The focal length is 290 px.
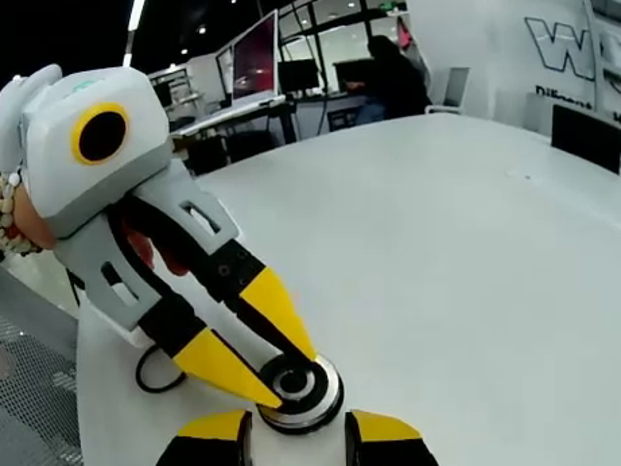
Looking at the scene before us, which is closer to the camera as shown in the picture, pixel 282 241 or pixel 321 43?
pixel 282 241

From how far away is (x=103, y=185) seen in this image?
3.85 inches

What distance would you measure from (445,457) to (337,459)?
0.050 meters

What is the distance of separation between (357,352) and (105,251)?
0.142 metres

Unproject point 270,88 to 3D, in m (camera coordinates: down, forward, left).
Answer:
(-0.360, 0.634, 0.094)

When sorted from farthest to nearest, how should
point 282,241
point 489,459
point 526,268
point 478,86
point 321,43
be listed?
point 321,43 > point 478,86 > point 282,241 > point 526,268 > point 489,459

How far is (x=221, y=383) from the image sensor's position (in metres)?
0.098

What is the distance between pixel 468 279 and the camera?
18.6cm

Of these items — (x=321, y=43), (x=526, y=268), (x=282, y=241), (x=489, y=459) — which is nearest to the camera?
(x=489, y=459)

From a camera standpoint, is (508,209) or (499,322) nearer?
(499,322)

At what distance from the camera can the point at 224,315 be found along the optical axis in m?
0.190

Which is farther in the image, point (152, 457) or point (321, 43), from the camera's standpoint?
point (321, 43)

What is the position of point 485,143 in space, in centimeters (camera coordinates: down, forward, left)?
(-21.4, 53.2, -39.1)

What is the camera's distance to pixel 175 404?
0.128m

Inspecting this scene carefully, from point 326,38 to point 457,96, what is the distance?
257.8 centimetres

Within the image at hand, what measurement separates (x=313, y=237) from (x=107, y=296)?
0.191m

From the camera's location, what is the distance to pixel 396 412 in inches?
4.44

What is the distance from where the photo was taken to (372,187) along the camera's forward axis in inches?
13.86

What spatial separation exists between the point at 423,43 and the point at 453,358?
8.495 ft

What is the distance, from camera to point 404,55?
186.1cm

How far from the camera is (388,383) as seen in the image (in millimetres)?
129

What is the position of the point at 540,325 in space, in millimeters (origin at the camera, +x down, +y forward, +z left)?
(54, 135, -154)

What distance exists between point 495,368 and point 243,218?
0.942ft
